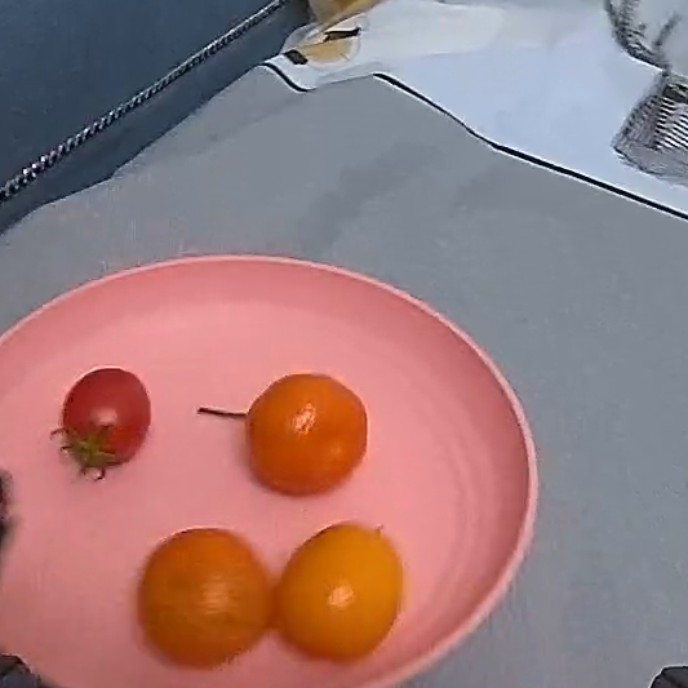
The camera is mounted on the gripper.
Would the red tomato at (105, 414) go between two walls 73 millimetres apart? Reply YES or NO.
YES
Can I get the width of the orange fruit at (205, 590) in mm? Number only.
38
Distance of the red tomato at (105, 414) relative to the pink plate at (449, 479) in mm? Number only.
118
